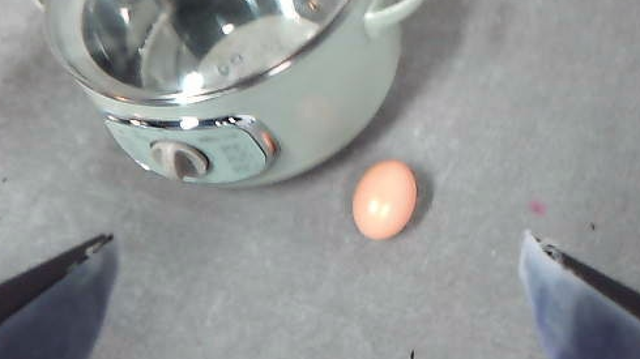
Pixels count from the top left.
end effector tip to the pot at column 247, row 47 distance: 39.8cm
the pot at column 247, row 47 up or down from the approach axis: down
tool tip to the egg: 26.8cm
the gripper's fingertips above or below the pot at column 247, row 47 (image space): below
